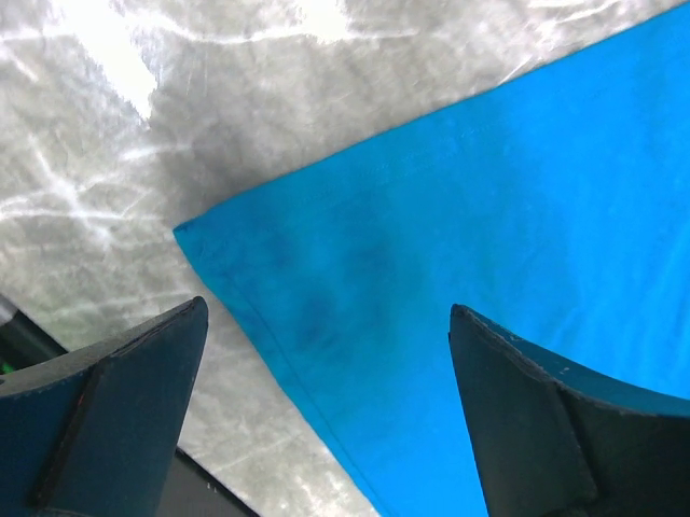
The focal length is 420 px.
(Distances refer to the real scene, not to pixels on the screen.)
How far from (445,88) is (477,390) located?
123 mm

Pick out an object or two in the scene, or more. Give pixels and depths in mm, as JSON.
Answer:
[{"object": "cloth", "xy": [431, 270], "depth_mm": 215}]

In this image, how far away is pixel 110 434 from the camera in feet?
0.292

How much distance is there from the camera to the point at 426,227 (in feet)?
0.667

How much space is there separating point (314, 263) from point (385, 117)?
0.072 meters

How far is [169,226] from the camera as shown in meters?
0.178

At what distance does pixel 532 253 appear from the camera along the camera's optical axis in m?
0.224

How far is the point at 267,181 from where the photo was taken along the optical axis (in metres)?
0.178

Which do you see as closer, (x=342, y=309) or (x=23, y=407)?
(x=23, y=407)

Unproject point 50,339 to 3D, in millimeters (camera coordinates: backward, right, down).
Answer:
(-190, -133, 36)

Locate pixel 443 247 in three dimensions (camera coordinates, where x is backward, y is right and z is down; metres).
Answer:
(-0.210, 0.050, -0.007)

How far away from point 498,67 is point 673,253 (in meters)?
0.165

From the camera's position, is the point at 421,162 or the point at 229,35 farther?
the point at 421,162

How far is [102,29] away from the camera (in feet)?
0.469

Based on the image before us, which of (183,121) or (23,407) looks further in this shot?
(183,121)

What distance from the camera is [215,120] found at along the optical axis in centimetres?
16.3

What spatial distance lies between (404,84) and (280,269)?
0.096 meters

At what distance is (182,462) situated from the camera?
24.0 centimetres
